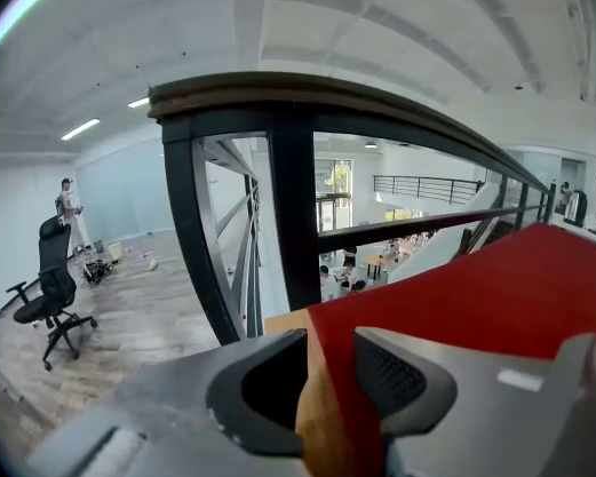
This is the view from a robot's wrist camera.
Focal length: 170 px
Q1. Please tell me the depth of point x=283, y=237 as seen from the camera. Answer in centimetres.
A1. 24.3 centimetres

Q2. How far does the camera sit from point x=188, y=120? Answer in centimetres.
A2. 16.2 centimetres

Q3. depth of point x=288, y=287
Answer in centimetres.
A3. 27.1 centimetres

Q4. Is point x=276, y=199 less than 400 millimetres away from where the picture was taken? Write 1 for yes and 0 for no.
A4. 1

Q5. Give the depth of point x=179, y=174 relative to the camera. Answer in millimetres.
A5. 186 millimetres

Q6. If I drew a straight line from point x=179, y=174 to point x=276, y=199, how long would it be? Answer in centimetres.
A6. 12.3 centimetres

